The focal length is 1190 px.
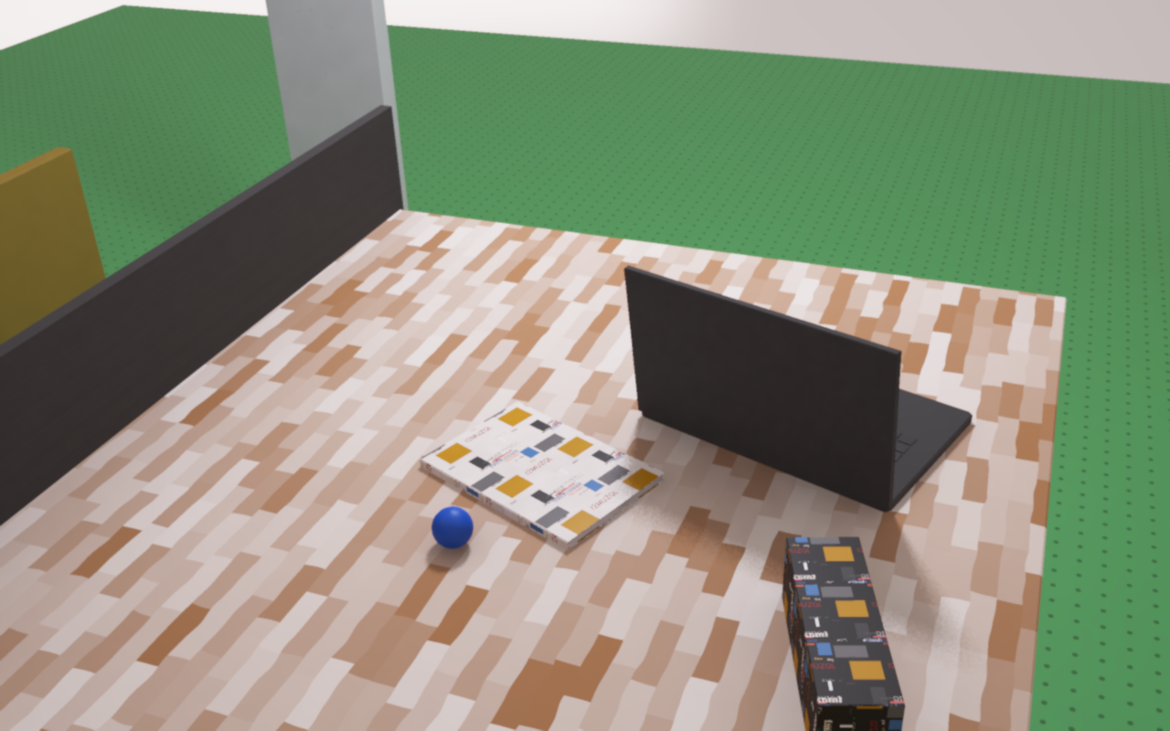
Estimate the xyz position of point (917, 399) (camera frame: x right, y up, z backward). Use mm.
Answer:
(393, -41, -1412)

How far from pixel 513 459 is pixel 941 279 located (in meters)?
2.345

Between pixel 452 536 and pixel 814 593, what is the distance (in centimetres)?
37.0

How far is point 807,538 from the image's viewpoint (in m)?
1.102

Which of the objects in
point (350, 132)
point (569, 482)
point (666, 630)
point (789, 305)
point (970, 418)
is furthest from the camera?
point (350, 132)

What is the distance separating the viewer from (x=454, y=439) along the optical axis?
54.07 inches

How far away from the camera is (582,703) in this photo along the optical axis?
103.5 centimetres

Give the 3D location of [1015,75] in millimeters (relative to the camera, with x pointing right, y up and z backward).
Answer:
(1787, 1203, -4945)

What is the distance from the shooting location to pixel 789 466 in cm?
130.2

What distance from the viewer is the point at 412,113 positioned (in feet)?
15.627

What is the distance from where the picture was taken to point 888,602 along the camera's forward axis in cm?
113.2

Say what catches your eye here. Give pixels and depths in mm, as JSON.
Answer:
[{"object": "ball", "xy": [452, 527], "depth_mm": 1195}, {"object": "book", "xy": [543, 473], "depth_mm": 1310}]

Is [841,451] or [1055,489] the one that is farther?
[1055,489]

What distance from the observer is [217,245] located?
154.5cm

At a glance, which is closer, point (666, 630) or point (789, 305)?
point (666, 630)

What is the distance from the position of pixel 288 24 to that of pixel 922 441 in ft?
6.637

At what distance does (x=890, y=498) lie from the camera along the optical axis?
4.053 feet

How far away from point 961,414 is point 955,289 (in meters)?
0.347
